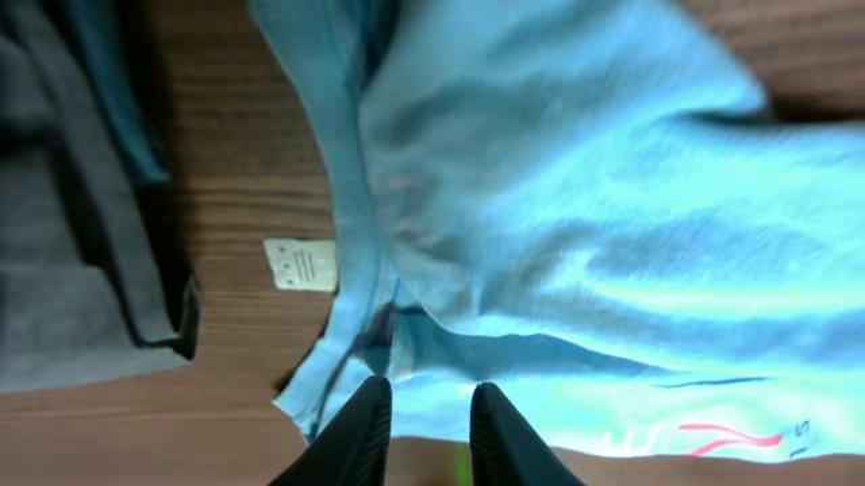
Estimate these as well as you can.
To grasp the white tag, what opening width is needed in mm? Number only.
23
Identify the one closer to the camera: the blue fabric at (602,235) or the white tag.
blue fabric
